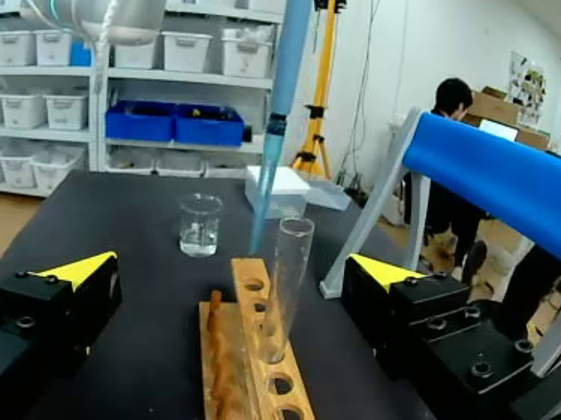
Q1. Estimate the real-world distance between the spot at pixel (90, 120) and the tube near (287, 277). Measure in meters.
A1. 1.912

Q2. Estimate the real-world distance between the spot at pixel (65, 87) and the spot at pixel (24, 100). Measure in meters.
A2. 0.475

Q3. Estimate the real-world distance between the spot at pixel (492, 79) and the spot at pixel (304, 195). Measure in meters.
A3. 3.799

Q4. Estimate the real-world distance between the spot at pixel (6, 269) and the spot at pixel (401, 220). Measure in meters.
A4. 2.485

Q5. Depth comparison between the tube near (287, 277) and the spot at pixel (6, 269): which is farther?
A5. spot at pixel (6, 269)

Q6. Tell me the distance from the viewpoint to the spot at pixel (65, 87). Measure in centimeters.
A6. 180.5

